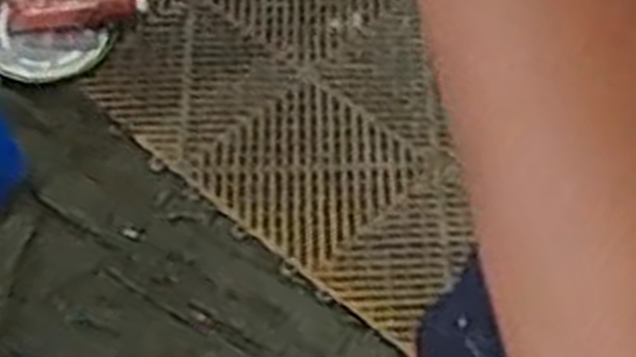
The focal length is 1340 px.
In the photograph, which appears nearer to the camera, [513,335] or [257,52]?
[513,335]

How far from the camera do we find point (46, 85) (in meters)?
1.556

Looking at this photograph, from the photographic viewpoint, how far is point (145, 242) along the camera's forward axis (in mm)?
1428

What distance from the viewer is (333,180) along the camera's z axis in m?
1.471

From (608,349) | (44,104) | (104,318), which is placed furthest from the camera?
(44,104)

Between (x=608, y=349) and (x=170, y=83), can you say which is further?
(x=170, y=83)

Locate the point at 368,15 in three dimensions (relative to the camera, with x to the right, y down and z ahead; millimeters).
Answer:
(61, -197, 1619)

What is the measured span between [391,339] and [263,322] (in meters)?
0.131

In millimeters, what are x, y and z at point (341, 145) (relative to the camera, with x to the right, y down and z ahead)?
(27, -37, 1499)

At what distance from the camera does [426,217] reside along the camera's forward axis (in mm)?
1426

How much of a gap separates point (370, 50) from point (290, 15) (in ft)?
0.394

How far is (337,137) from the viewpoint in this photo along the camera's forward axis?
4.952 ft

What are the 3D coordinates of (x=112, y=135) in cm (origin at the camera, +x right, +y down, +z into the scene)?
(-23.3, -4.9, 151.6)

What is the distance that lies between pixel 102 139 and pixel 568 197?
1265 mm

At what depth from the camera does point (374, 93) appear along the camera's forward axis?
154.8 centimetres

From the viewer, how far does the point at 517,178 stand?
293 millimetres

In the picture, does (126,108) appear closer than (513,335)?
No

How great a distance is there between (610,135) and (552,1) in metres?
0.031

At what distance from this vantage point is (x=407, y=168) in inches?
57.32

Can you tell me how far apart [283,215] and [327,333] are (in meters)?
0.158

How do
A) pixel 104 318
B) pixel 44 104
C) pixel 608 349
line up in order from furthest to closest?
pixel 44 104, pixel 104 318, pixel 608 349

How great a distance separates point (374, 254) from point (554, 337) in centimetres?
112.2

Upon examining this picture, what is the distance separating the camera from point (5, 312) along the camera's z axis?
1.373 m
